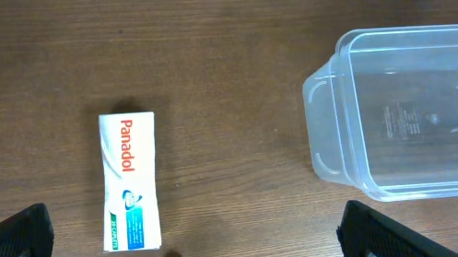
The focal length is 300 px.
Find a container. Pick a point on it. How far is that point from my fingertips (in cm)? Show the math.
Where the fingertips would meet: at (195, 219), depth: about 9.5 cm
Container: at (397, 94), depth: about 33.4 cm
Ahead = object depth - fingertip depth = 33.4 - 9.5 = 23.9 cm
Right of the fingertips: about 22.5 cm
Down from the fingertips: about -5.5 cm
Straight-line distance = sqrt(ahead^2 + right^2 + down^2) = sqrt(23.9^2 + 22.5^2 + (-5.5)^2) = 33.3 cm
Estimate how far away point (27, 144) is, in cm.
29.4
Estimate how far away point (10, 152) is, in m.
0.291
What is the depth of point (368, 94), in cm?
33.1
